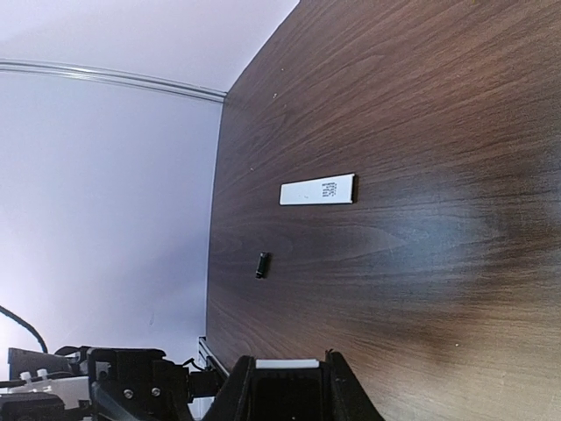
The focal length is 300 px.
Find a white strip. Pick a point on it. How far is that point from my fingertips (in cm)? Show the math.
Where the fingertips would meet: at (289, 367), depth ≈ 9.2 cm
White strip: at (330, 190), depth ≈ 31.8 cm
Forward = object depth - fingertip depth = 31.8 - 9.2 = 22.6 cm
Right of the fingertips ≈ 4.7 cm
Down from the fingertips ≈ -7.4 cm
Total distance = √(forward² + right² + down²) = √(22.6² + 4.7² + (-7.4)²) = 24.2 cm
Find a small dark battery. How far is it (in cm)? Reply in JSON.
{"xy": [264, 258], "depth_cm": 44.4}
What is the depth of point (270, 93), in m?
0.511
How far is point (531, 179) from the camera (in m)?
0.137
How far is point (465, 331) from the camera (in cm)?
16.4
